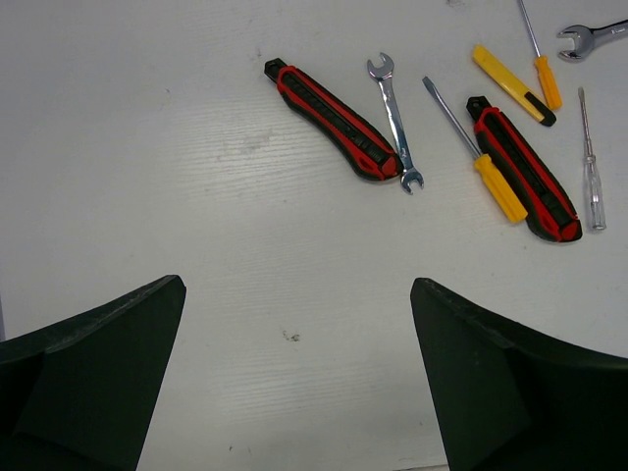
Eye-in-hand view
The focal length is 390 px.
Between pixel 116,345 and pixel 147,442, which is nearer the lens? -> pixel 116,345
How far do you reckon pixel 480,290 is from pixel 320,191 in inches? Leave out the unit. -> 6.9
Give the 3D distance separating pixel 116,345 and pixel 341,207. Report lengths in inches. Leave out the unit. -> 11.1
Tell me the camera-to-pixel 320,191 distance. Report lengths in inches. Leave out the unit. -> 14.3
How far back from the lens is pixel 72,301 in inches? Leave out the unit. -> 14.6
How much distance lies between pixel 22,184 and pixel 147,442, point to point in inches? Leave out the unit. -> 11.1
